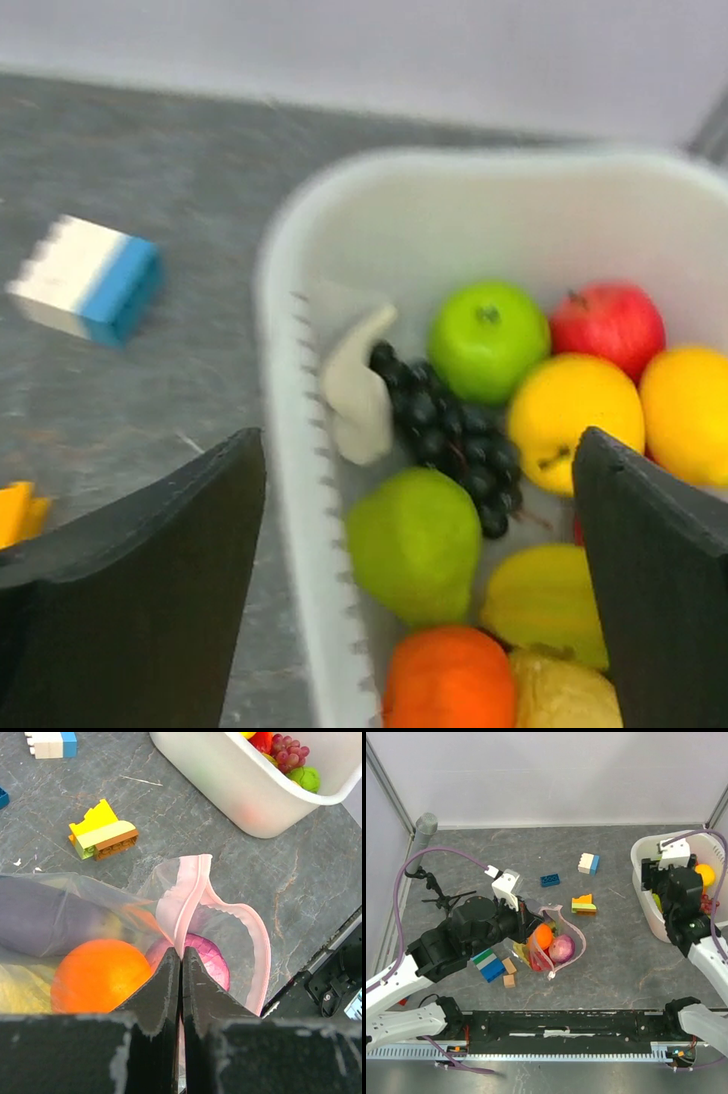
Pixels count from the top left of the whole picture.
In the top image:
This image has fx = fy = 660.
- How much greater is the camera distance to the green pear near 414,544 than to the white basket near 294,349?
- approximately 5.4 centimeters
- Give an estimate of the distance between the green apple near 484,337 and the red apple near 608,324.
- approximately 7.9 centimeters
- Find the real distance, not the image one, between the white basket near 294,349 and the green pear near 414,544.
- approximately 12.0 centimeters
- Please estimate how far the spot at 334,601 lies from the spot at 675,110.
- approximately 54.6 centimeters
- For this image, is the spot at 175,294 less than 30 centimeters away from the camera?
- no
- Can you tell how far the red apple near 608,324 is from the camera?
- approximately 38.3 centimeters
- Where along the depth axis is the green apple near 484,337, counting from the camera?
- approximately 37.3 centimeters
